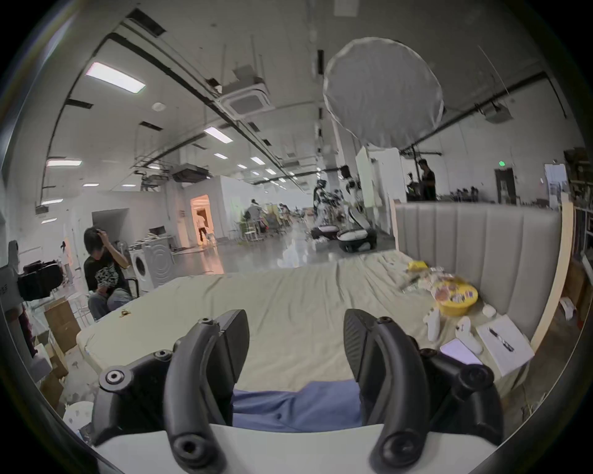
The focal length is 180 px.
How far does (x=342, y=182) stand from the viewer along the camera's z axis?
297.8cm

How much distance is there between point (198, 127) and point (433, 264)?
26.579 ft

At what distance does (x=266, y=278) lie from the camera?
111.0 cm

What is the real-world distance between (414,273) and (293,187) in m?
7.354

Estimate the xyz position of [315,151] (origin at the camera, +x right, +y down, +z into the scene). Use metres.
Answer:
(0.888, -4.025, 7.634)

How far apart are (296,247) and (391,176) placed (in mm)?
2741

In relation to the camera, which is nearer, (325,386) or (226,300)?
(325,386)

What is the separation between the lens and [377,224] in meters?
4.415

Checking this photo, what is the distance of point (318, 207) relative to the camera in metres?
4.304

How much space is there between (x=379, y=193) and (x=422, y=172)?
1.317 metres

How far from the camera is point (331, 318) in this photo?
606mm

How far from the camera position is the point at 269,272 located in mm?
1229

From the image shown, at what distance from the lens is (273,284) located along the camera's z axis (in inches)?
39.84

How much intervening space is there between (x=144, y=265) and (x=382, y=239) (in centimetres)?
443.7

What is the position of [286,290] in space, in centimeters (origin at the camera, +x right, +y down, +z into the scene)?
(-5.3, 28.2, 90.2)

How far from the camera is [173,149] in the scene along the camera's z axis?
4.454m

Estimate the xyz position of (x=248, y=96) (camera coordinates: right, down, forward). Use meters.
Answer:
(-0.931, -2.742, 2.601)

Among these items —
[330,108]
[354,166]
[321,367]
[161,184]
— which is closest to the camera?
[321,367]

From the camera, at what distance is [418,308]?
51.3 centimetres

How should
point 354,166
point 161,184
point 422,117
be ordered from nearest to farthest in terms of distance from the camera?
point 422,117 < point 354,166 < point 161,184

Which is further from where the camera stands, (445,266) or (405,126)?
(405,126)

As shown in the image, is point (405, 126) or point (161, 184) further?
point (161, 184)

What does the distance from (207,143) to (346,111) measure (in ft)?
25.478
